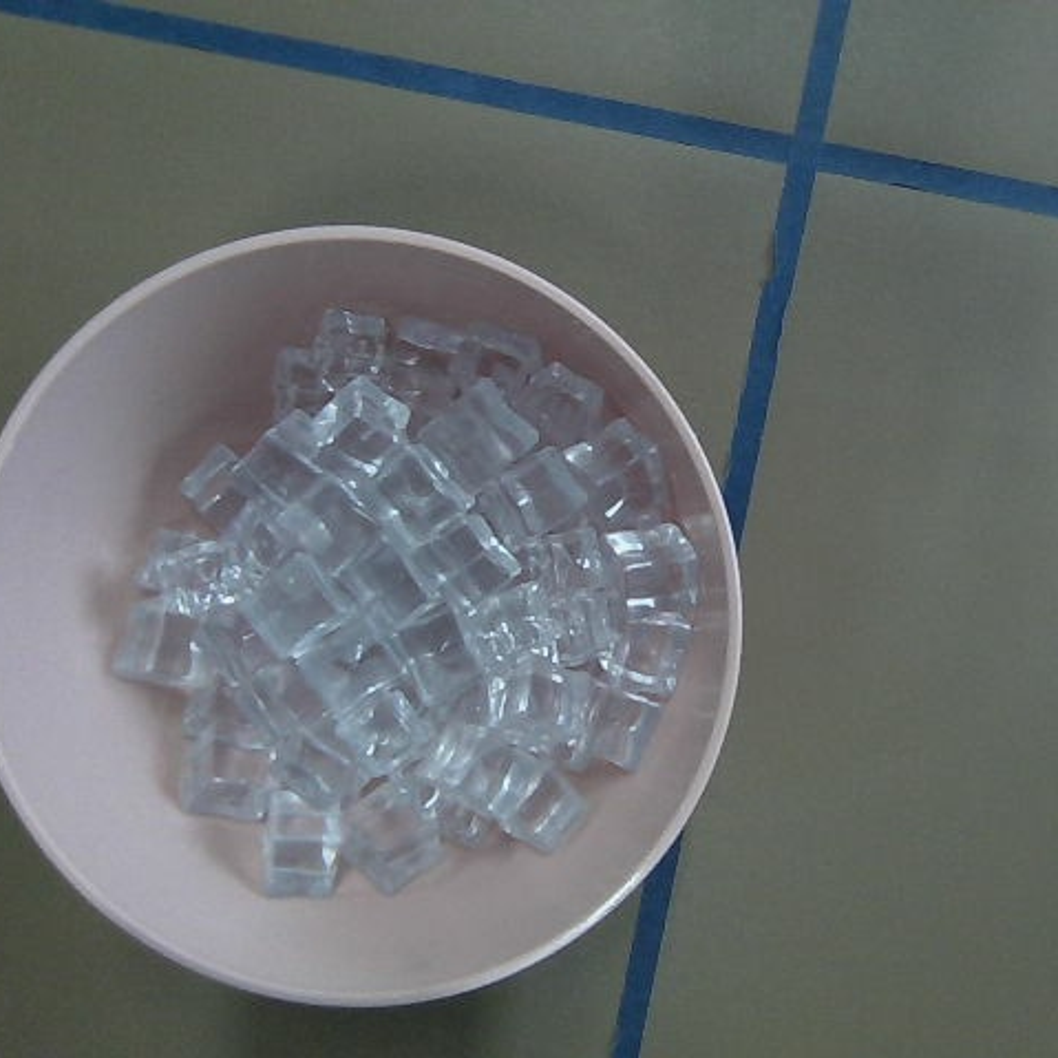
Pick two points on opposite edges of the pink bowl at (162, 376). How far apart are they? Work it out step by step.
Real size ≈ 20.1 cm
Edge pixels: (355, 228), (355, 1003)
Apparent size = 1003 − 228 = 775 px
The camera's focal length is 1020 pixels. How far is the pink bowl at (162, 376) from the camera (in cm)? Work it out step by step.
Depth = focal length × real size ÷ apparent size = 1020 × 20.1 ÷ 775 = 26.5 cm
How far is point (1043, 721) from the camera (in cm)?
36.0
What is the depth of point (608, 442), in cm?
30.5
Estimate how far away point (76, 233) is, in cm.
35.3
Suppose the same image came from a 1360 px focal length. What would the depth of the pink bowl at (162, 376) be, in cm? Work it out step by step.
Depth = focal length × real size ÷ apparent size = 1360 × 20.1 ÷ 775 = 35.3 cm
